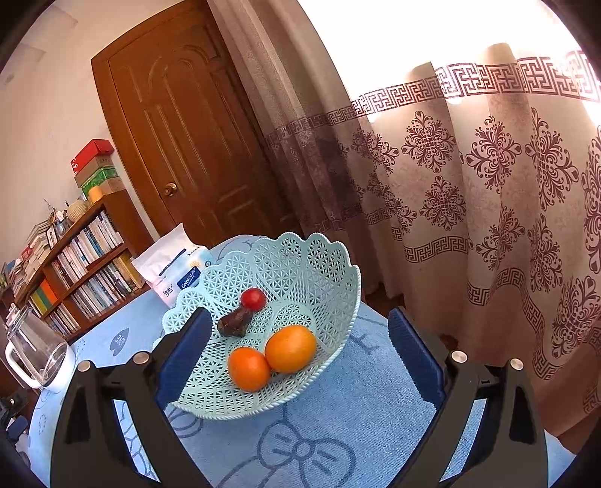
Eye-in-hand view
1. Given the dark lumpy fruit located at <234, 323> and the red tomato located at <252, 298>, return the one closer to the camera.
(A) the dark lumpy fruit
(B) the red tomato
(A) the dark lumpy fruit
2. Would you say the pale green basket located at <301, 263> lies more than 20 inches from where the camera is?
(A) Yes
(B) No
(B) No
3. Say which is nearer to the lens: the spot at <242, 220> or the spot at <425, 205>.
(A) the spot at <242, 220>
(B) the spot at <425, 205>
(B) the spot at <425, 205>
4. How far back from the lens is the spot at <385, 434>?
(A) 9 inches
(B) 18 inches
(C) 4 inches
(C) 4 inches
5. Given the spot at <445, 209> and the spot at <474, 202>, return the one farther from the camera.
(A) the spot at <445, 209>
(B) the spot at <474, 202>
(A) the spot at <445, 209>
